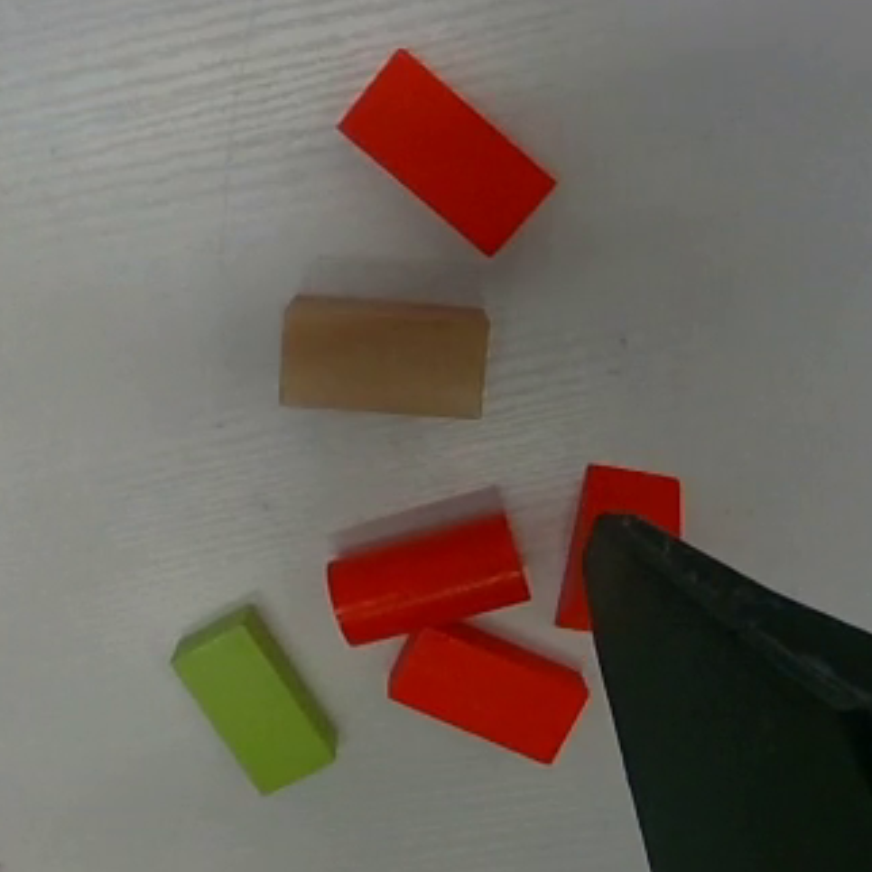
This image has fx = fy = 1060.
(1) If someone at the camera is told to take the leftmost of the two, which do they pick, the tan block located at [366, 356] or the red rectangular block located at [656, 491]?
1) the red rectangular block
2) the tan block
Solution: 2
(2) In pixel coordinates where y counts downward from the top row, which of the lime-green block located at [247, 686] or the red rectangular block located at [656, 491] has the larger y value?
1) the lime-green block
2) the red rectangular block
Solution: 1
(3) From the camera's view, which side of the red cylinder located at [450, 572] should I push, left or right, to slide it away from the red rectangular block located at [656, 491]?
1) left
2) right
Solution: 2
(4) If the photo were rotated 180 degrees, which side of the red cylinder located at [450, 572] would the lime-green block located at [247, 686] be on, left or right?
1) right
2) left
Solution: 1
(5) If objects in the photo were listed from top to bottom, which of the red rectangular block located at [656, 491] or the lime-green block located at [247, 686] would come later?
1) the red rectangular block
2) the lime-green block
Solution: 2
